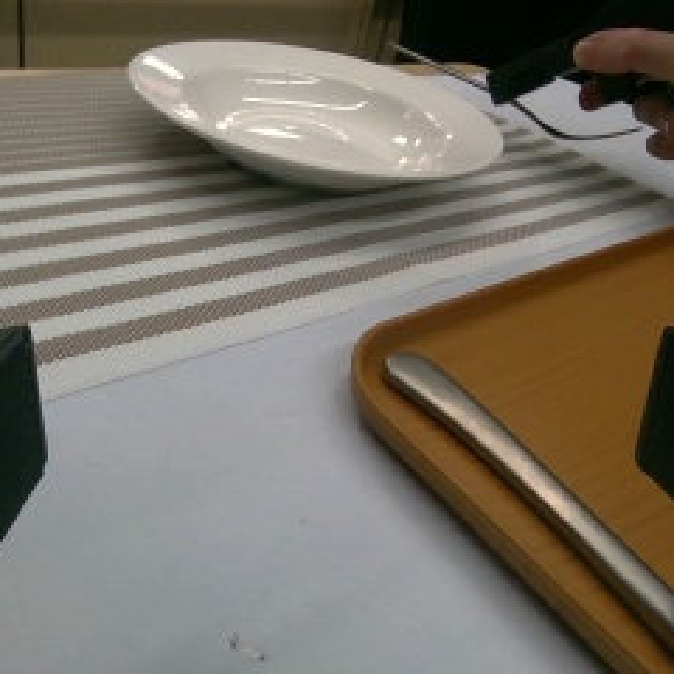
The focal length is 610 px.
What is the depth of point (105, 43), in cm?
146.7
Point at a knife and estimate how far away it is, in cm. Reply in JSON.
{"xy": [417, 377], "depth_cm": 20.1}
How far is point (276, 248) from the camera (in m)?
0.273
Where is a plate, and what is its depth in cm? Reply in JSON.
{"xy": [327, 119], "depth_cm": 40.2}
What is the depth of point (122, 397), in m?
0.186
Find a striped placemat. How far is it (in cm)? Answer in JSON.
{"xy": [74, 220], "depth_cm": 26.2}
